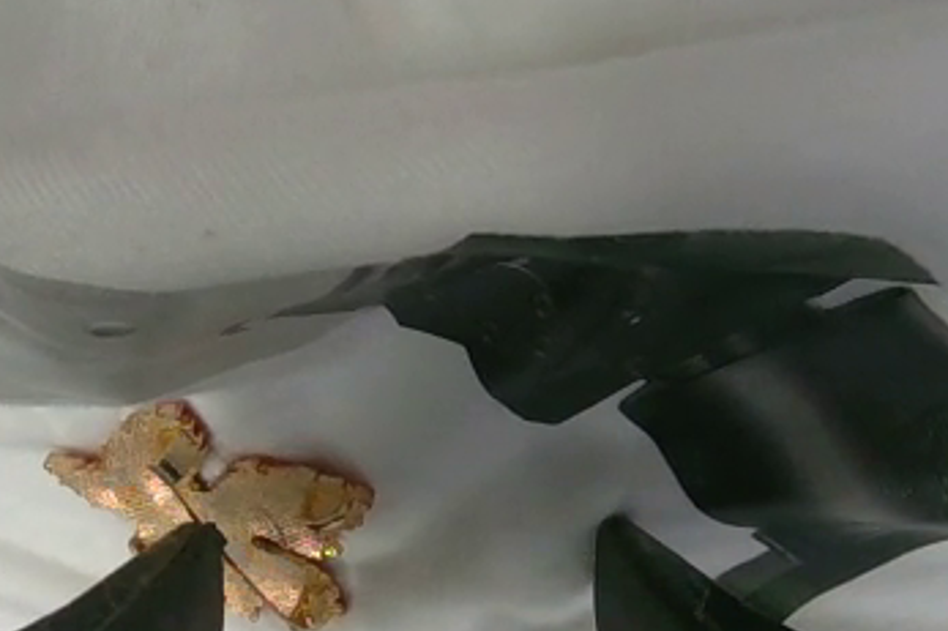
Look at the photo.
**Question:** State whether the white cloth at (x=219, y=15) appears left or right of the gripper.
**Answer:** Left.

